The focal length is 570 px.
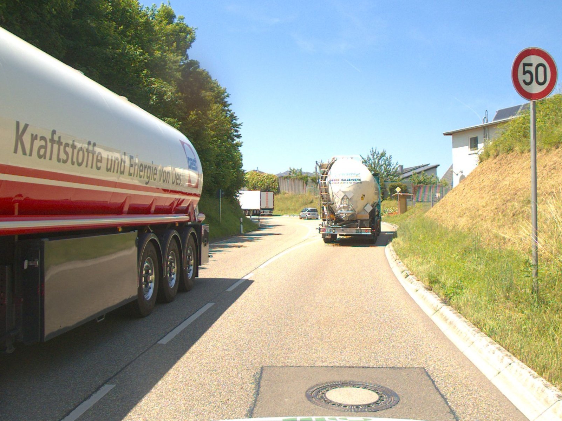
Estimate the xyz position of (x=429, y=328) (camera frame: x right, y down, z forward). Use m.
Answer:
(1.92, 1.46, 7.30)

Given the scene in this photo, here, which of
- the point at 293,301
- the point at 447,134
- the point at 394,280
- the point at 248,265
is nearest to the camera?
the point at 293,301

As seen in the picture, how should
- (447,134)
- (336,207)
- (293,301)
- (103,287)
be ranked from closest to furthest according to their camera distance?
(103,287) → (293,301) → (336,207) → (447,134)

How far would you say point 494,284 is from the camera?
7.57m

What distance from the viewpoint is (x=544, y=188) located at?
1419 cm

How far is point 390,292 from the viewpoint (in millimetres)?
10624

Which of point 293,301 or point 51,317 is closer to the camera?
point 51,317

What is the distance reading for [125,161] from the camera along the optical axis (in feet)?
23.8

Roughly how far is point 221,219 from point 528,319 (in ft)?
113

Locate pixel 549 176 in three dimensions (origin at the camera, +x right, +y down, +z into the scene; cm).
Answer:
(730, -87, 1520)

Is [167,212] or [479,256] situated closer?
[167,212]

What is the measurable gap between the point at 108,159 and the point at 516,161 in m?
18.9

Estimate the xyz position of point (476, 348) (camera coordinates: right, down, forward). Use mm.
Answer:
(2082, 1403, 6001)

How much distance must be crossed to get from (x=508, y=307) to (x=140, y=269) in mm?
4810

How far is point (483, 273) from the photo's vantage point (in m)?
10.2

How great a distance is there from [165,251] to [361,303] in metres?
3.29

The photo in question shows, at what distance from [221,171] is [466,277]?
36.2 m

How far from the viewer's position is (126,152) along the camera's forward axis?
7381 mm

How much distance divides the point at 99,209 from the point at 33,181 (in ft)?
5.99

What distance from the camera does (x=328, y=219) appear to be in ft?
81.9

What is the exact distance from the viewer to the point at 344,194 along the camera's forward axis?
24431 millimetres

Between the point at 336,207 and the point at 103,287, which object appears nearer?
the point at 103,287

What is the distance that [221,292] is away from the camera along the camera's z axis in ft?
34.6
